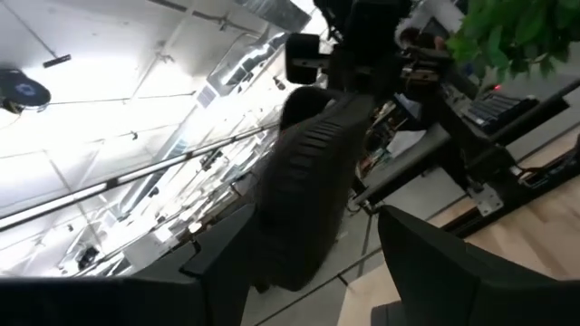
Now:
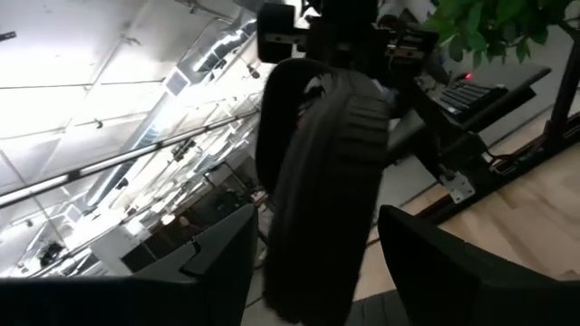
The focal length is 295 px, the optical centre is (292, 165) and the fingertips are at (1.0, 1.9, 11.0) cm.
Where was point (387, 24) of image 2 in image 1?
[410, 40]
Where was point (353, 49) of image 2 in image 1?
[372, 72]
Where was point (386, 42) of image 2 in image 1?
[401, 67]
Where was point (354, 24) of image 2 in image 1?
[372, 51]
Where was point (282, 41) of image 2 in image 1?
[308, 65]
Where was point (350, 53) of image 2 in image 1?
[368, 77]
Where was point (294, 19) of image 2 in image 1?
[319, 46]
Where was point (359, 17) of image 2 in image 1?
[376, 44]
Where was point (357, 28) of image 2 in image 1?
[375, 54]
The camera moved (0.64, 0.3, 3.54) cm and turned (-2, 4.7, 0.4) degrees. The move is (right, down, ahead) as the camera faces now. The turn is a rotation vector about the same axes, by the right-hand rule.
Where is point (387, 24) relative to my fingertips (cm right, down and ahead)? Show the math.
In image 1: (410, 40)
Lens distortion: small
Corrected for the turn = (410, 40) rotated by (2, -4.7, -0.4) degrees = (383, 31)
Shift in y = 31 - 24 = 7 px, too small to triangulate
Depth by eye: about 30.2 cm
Right of the camera: about 9.8 cm
Down from the camera: about -14.6 cm
Offset = (right, down, depth) - fingertips = (9.8, -14.6, 30.2) - (1.0, 1.9, 11.0) = (8.8, -16.5, 19.2) cm
Between the fingers? no
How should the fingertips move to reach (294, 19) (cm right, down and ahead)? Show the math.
In image 1: (319, 46)
Lens distortion: small, but there's too little parallax to triangulate reliably
Depth by eye: about 29.3 cm
Right of the camera: about 0.2 cm
Down from the camera: about -14.7 cm
Offset = (right, down, depth) - fingertips = (0.2, -14.7, 29.3) - (1.0, 1.9, 11.0) = (-0.8, -16.6, 18.3) cm
Between the fingers? no
